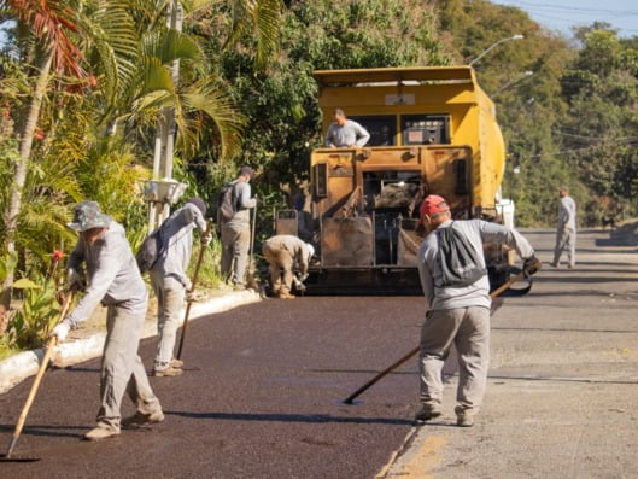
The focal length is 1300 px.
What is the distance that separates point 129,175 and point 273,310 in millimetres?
3190

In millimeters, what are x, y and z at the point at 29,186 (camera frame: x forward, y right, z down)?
(13186, -2932, -538)

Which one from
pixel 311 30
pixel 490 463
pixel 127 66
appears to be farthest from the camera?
pixel 311 30

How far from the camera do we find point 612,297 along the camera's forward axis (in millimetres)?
19630

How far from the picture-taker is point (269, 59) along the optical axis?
934 inches

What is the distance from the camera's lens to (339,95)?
21.5 m

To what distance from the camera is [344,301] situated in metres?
19.0

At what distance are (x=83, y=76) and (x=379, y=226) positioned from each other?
27.7ft

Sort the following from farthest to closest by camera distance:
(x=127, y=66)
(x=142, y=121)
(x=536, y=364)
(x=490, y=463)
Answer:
(x=142, y=121)
(x=127, y=66)
(x=536, y=364)
(x=490, y=463)

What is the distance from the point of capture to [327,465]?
755cm

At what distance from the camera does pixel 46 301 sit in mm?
12486

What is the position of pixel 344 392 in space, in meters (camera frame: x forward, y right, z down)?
(10.32, 0.20, 1.21)

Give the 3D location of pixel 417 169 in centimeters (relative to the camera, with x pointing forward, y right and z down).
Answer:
(2030, 154, -109)

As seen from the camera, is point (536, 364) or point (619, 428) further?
point (536, 364)

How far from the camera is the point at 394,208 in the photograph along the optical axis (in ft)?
66.9

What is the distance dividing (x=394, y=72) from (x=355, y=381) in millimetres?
10756

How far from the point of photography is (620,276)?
25241mm

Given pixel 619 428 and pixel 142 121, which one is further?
pixel 142 121

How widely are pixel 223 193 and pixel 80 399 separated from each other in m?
9.86

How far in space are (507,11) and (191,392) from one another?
2676 inches

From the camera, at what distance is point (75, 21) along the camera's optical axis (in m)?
11.9

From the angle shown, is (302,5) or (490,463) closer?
(490,463)

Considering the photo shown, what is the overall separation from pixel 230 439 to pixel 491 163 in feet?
48.2
